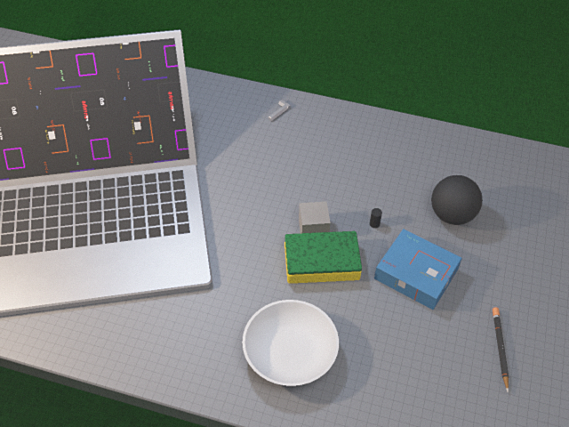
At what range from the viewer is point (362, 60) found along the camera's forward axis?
2.26m

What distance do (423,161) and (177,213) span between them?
0.36 m

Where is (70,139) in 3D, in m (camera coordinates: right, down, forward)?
(-0.291, -0.101, 1.039)

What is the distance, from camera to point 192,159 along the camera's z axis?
3.525 ft

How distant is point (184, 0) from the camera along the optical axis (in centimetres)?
242.1

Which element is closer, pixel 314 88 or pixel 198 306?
pixel 198 306

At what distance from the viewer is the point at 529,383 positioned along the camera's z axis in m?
0.89

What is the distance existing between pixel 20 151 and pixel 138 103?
0.17 meters

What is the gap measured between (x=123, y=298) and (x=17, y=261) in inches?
5.83

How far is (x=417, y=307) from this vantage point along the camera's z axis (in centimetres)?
95.2

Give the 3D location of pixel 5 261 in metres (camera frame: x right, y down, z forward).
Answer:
(-0.355, 0.062, 0.971)

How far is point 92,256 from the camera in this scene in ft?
3.21

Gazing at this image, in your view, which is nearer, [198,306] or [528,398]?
[528,398]

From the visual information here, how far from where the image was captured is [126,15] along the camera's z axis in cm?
237.0

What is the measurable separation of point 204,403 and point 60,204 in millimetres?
351

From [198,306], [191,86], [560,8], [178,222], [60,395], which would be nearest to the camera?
[198,306]

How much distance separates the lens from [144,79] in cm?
102.8
